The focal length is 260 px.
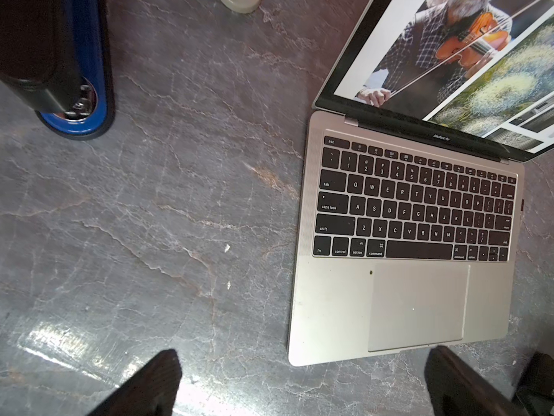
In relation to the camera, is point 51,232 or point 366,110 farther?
point 366,110

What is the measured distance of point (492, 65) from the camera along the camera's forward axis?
0.182 m

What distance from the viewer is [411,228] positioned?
0.261m

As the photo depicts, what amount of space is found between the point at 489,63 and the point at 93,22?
27.7 centimetres

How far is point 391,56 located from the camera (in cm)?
17.9

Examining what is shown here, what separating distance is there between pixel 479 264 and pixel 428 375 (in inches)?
10.99

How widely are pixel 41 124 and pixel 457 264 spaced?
0.391 meters

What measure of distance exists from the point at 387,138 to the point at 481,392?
0.725 feet

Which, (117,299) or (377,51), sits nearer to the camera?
(377,51)

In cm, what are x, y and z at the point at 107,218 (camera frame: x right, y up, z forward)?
(-11.8, -0.7, 19.6)

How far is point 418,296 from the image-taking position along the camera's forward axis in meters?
0.267

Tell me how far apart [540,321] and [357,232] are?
35.5 centimetres

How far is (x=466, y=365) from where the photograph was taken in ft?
0.242

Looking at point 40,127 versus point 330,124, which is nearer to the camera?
point 40,127

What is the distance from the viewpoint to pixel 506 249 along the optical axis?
301 mm

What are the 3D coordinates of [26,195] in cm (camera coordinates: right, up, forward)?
(-16.0, 0.7, 18.4)

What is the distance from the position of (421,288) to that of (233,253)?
206 mm

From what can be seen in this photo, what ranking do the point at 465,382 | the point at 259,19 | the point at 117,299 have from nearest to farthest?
1. the point at 465,382
2. the point at 117,299
3. the point at 259,19

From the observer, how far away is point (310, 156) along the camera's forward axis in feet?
0.747

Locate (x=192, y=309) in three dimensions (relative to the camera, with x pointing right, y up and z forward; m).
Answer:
(-0.066, -0.076, 0.213)

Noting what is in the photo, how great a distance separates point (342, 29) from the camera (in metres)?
0.240

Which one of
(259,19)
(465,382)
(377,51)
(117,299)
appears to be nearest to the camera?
(465,382)

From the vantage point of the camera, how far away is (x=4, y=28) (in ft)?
0.429
